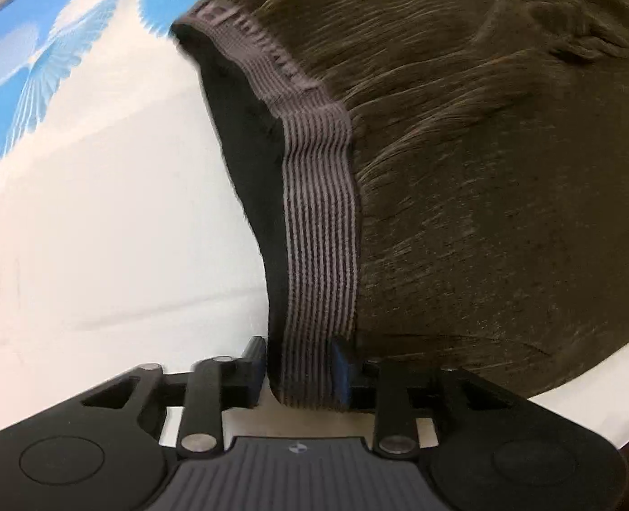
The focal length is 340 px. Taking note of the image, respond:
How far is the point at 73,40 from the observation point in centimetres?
22.0

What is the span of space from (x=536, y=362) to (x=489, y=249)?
0.224 feet

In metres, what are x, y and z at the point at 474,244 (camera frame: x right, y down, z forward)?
(0.077, -0.006, 0.149)

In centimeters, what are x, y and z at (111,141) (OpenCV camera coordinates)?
(-13.7, -7.9, 18.9)

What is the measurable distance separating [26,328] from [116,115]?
0.169 m

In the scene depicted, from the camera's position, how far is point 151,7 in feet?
0.708

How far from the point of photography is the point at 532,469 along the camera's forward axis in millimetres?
44

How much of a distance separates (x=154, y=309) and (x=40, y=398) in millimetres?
134

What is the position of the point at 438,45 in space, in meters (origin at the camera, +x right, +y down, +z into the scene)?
(0.075, -0.127, 0.163)

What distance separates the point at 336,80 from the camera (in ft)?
0.534

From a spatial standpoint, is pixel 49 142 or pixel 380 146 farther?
pixel 49 142

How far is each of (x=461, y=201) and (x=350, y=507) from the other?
14.4 cm

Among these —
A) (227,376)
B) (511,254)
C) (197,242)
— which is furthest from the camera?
(197,242)

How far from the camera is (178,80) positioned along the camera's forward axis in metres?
0.194

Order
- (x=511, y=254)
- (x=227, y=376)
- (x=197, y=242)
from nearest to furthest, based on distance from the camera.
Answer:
1. (x=227, y=376)
2. (x=511, y=254)
3. (x=197, y=242)

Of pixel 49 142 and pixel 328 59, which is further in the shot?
pixel 49 142

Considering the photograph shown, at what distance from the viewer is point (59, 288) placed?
174 millimetres

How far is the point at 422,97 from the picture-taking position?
0.528ft

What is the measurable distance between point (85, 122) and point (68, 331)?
15.3 centimetres

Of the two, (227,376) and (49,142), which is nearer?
(227,376)

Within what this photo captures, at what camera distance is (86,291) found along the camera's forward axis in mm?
172

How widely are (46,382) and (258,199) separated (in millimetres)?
197

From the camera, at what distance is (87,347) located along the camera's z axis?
0.544 ft
